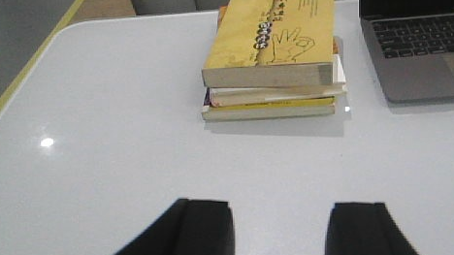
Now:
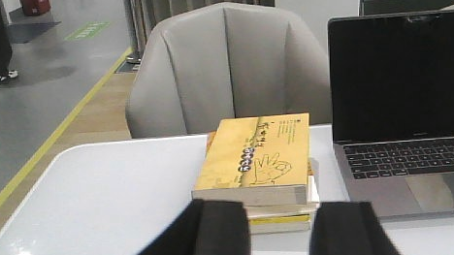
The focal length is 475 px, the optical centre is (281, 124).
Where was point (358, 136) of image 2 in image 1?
[390, 10]
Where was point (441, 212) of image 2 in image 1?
out of view
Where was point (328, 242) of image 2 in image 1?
on the gripper
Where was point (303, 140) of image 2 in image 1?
[327, 13]
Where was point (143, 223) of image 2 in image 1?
[151, 106]
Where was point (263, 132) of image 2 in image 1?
[281, 4]
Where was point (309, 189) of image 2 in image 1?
[335, 69]
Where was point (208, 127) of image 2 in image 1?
[219, 2]
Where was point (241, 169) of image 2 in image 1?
[257, 46]
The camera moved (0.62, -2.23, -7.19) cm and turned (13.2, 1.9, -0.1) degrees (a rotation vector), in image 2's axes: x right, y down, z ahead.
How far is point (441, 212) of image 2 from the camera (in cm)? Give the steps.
In image 1: out of view, so can't triangulate
Estimated depth ≈ 61.5 cm
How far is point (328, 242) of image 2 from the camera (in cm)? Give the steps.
In image 1: it moves with the camera, so can't triangulate
Estimated depth ≈ 9.7 cm
